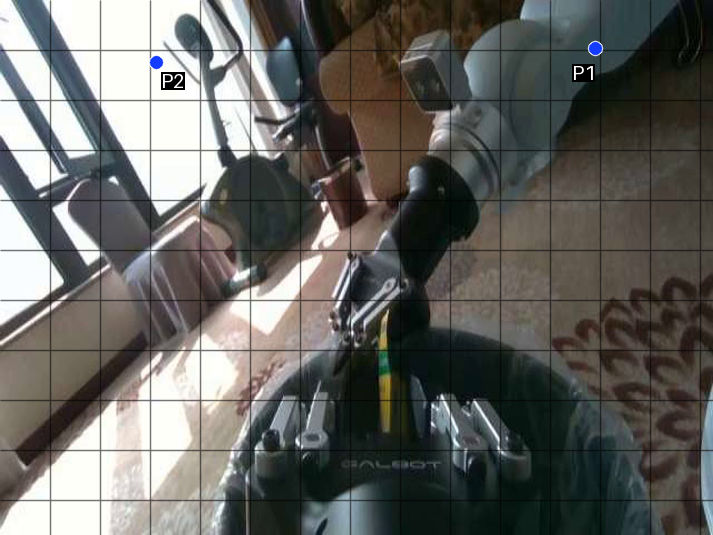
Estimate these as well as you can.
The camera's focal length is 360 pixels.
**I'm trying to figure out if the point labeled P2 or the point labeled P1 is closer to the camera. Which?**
point labeled P1

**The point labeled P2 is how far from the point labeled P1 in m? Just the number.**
3.52

